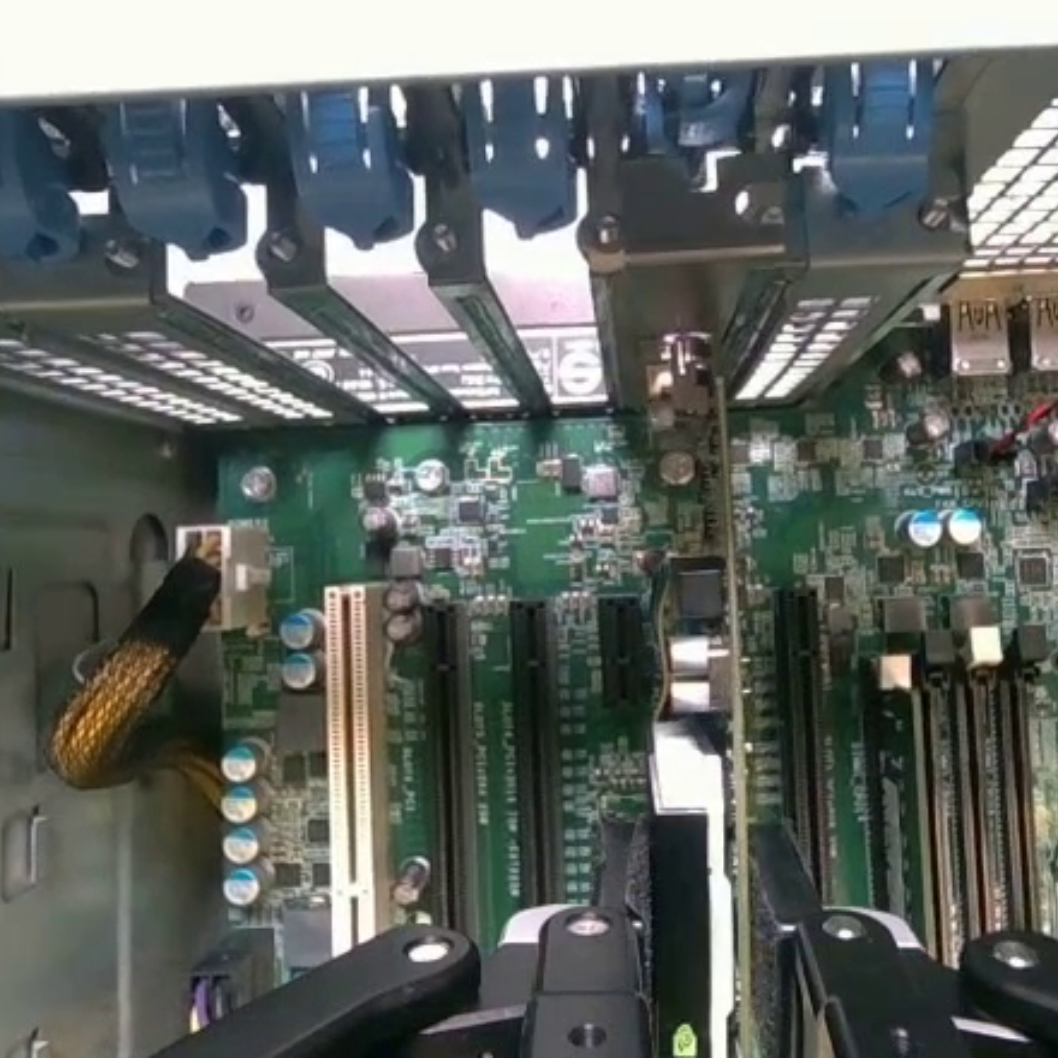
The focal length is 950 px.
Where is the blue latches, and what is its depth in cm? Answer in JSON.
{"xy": [345, 157], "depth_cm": 10.4}
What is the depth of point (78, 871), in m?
0.177
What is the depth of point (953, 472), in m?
0.223
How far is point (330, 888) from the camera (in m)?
0.216
